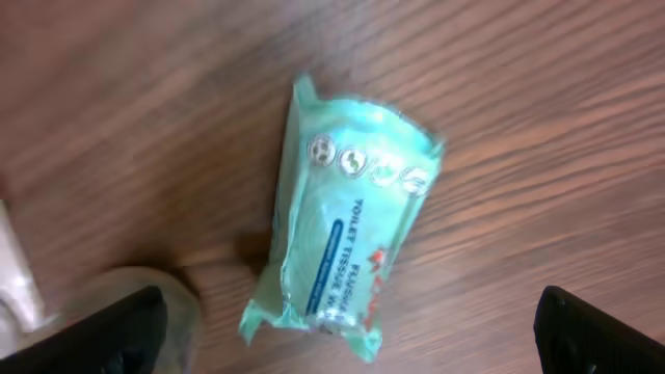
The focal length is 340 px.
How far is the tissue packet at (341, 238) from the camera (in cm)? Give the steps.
Actual size ≈ 10.7 cm
Opposite edges: (321, 331), (372, 101)
Size in pixels = √((372 - 321)² + (331 - 101)²) = 236 px
Depth = focal length · actual size / size in pixels = 340 · 10.7 / 236 = 15.4 cm
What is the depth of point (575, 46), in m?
0.16
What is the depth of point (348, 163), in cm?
14.3
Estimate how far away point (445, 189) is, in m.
0.18
